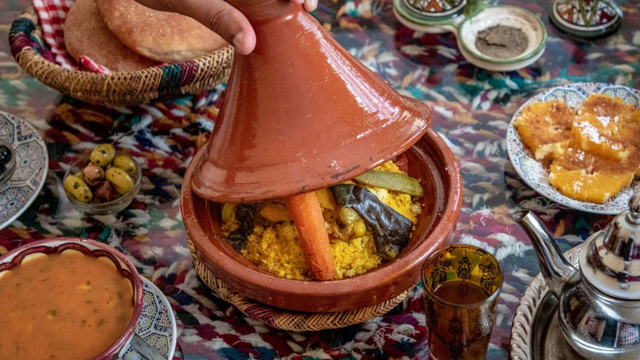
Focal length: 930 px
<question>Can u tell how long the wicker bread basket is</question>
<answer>about 9.6 inches</answer>
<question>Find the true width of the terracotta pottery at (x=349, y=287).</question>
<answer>about 9.3 inches</answer>
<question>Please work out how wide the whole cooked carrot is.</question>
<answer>about 1.0 inches</answer>
